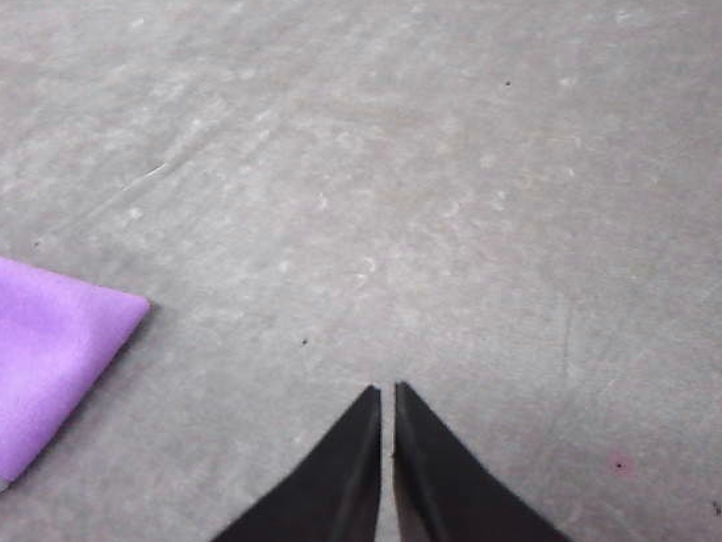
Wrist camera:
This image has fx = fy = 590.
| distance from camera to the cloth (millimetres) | 320 |
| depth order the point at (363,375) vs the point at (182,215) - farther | point at (182,215) |
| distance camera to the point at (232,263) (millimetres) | 361 |
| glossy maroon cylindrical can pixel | no glossy maroon cylindrical can in view |
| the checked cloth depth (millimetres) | no checked cloth visible |
